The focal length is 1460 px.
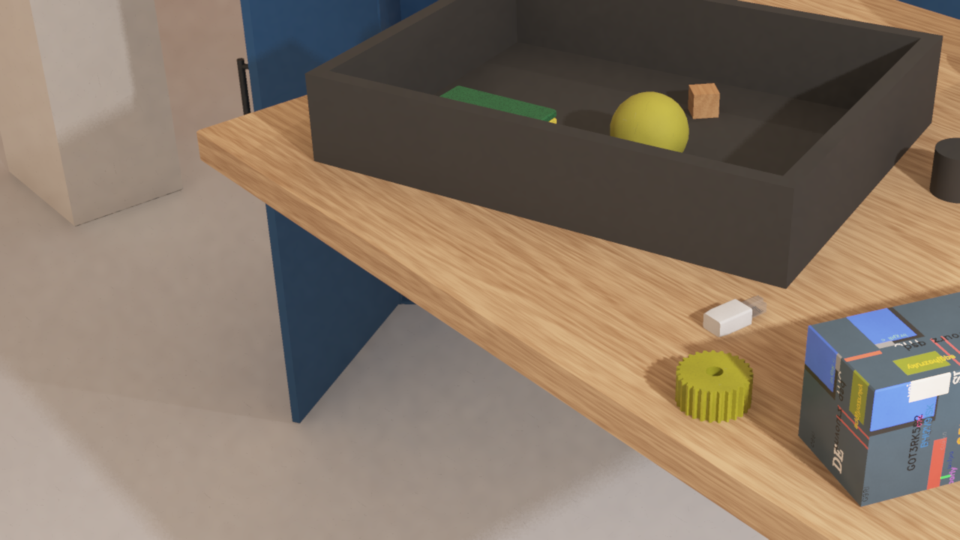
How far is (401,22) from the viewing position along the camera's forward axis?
3.979 ft

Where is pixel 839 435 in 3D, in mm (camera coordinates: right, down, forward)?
(193, 89, 782)

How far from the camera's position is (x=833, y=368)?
775mm

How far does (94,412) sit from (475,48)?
136.3cm

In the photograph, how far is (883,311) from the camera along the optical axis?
80.2 cm

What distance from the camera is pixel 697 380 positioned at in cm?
84.6

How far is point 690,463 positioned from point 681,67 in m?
0.53

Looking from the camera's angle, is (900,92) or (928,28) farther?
(928,28)

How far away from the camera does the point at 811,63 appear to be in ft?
3.95

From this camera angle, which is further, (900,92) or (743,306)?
(900,92)

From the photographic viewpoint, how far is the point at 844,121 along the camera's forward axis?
1.02m

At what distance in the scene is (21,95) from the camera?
2977 mm

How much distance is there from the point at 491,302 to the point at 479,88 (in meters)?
0.35

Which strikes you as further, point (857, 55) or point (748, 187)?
point (857, 55)

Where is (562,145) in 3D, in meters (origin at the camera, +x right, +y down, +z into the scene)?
(0.057, -0.087, 1.019)

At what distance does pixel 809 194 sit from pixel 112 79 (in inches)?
86.65

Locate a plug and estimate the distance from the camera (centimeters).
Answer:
[733, 316], 92.1 centimeters

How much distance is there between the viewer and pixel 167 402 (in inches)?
96.24
